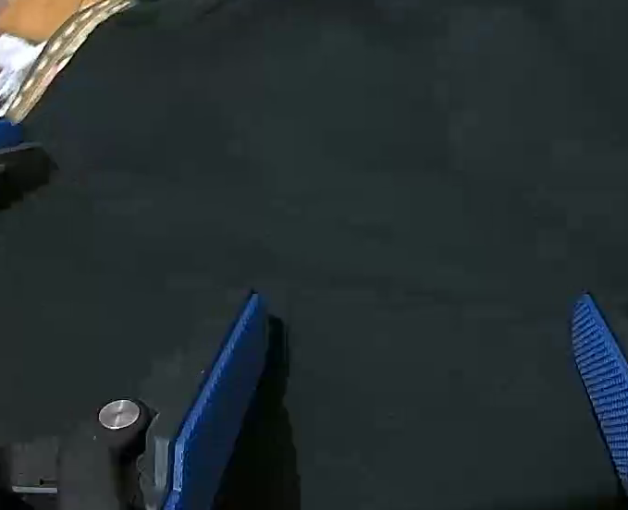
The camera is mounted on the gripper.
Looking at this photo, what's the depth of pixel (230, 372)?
~9.6 cm
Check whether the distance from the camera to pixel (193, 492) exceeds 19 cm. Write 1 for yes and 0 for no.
0
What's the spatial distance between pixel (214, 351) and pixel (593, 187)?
~9.7 cm
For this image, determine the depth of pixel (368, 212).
~14.6 cm
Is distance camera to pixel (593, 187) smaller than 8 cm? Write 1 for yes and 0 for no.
0
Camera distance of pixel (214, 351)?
~9.7 cm
